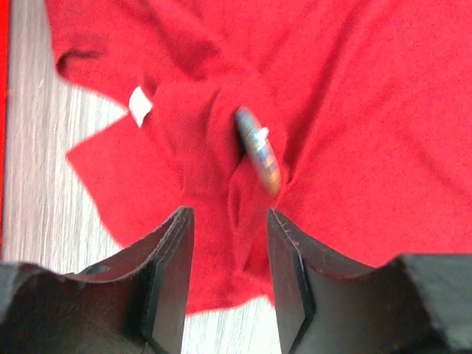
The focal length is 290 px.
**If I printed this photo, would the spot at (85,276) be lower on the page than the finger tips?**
yes

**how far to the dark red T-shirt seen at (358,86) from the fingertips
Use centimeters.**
around 14.4 cm

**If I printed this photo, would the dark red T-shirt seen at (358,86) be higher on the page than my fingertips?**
yes

